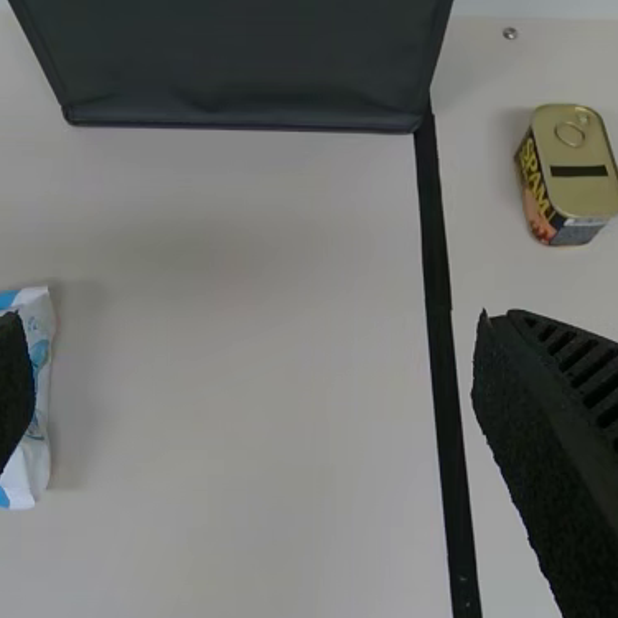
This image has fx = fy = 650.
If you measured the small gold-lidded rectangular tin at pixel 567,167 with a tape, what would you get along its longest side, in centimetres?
10.6 centimetres.
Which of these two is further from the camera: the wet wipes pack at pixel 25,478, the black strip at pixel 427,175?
The black strip.
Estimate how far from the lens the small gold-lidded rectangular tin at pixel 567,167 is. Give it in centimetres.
46.6 centimetres.
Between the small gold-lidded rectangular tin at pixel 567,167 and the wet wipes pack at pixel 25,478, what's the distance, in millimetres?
422 millimetres.
